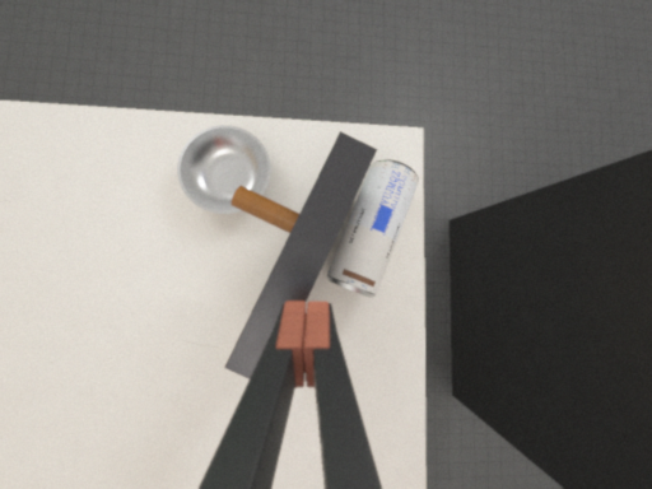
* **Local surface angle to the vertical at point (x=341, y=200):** 90 degrees
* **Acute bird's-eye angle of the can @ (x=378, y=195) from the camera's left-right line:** 68 degrees
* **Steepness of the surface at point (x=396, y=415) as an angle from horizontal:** 0 degrees
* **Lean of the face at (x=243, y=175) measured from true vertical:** 90 degrees
